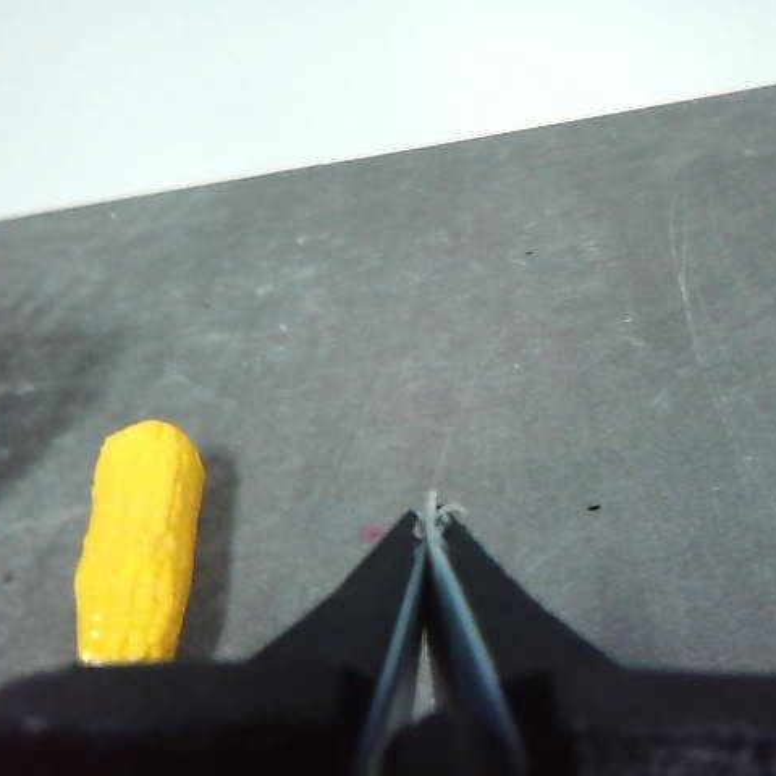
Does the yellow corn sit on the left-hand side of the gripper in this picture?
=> yes
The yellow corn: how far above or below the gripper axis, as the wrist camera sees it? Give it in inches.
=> 3.2 in down
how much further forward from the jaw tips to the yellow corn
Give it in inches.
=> 3.8 in
